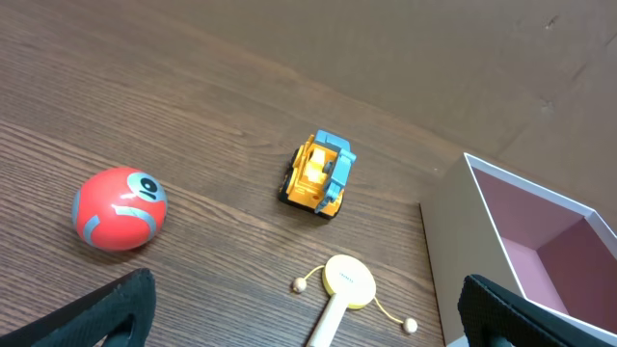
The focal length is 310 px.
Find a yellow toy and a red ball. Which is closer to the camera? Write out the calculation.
Yellow toy: at (311, 189), depth ≈ 29.5 cm
Red ball: at (120, 198), depth ≈ 20.1 cm
Compare the depths: 20.1 < 29.5
Answer: red ball
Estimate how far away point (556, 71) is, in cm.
52.4
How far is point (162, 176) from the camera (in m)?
0.296
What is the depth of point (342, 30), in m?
0.540
